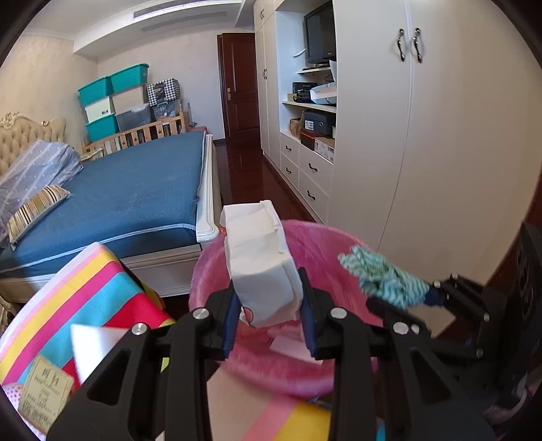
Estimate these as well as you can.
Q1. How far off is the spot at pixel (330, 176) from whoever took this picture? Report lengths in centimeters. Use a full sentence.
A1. The distance from the camera to the spot at pixel (330, 176) is 113.8 cm.

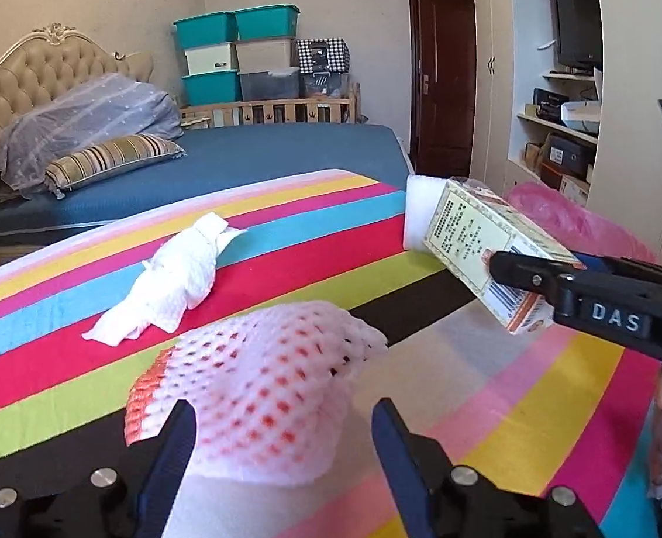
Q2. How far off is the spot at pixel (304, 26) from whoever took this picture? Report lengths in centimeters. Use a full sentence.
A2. The distance from the camera to the spot at pixel (304, 26) is 343.1 cm.

